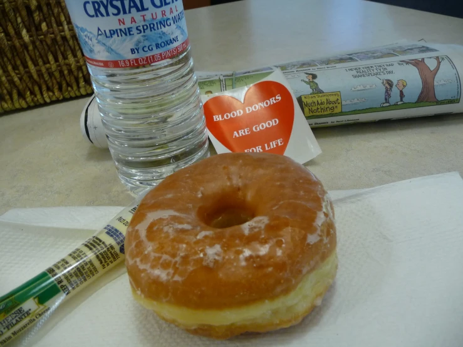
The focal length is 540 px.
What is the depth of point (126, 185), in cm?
34.1
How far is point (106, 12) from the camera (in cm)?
26.8
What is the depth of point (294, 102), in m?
0.351
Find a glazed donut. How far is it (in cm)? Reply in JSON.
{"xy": [232, 245], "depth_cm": 23.0}
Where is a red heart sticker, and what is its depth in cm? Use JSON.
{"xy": [253, 119], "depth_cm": 34.5}
